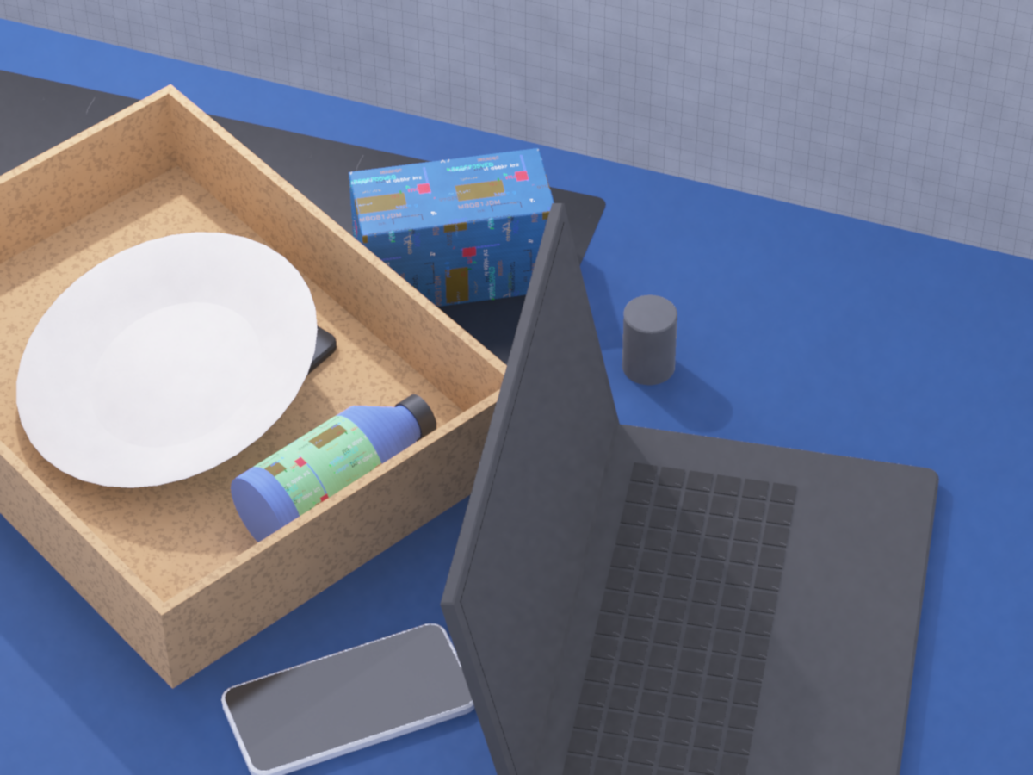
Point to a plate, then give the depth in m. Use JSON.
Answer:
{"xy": [166, 359], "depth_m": 2.020}

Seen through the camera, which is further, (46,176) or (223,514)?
(46,176)

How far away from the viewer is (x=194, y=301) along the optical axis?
204.5cm

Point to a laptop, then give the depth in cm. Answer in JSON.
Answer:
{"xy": [675, 579], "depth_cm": 189.7}

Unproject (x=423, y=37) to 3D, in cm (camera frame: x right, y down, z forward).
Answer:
(-8.2, -30.8, 255.8)

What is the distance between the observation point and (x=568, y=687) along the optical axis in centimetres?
183.9

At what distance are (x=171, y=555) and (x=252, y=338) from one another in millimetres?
175

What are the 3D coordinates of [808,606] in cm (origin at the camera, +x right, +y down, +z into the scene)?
(18.9, 14.2, 188.3)

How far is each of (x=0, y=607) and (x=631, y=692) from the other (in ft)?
1.374

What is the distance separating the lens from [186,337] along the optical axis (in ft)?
6.652

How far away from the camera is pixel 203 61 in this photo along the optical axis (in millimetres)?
2675

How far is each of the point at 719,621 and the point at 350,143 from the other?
21.22 inches

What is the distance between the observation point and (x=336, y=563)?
1.902 m

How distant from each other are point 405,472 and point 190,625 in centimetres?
17.6

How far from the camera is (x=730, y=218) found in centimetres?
214.9

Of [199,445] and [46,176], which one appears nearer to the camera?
[199,445]

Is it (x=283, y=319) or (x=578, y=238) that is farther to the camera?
(x=578, y=238)

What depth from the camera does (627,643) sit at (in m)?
1.862

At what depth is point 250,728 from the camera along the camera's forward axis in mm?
1824
